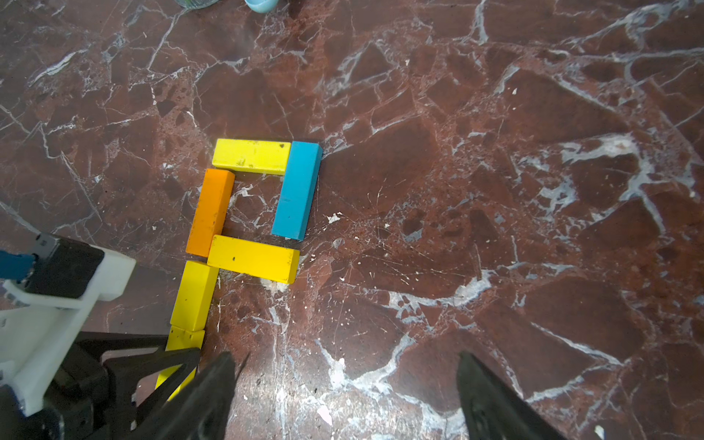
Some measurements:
> what's the real distance the yellow stem bar near <194, 295> to the orange bar near <211, 211>
A) 16.8 centimetres
B) 8.1 centimetres
B) 8.1 centimetres
> Hey, how wide's the orange bar near <211, 211>?
A) 3.2 centimetres
B) 1.4 centimetres
C) 0.7 centimetres
A) 3.2 centimetres
> Depth to the top yellow bar near <251, 156>, please.
A) 54.8 centimetres
B) 26.0 centimetres
C) 115.2 centimetres
D) 12.4 centimetres
B) 26.0 centimetres
> depth from camera for the yellow stem bar near <194, 295>
A) 45.5 centimetres
B) 24.6 centimetres
B) 24.6 centimetres
> What's the spatial distance between the blue bar near <296, 190> and the top yellow bar near <251, 156>?
A) 2.0 centimetres
B) 6.5 centimetres
C) 3.0 centimetres
D) 4.4 centimetres
B) 6.5 centimetres
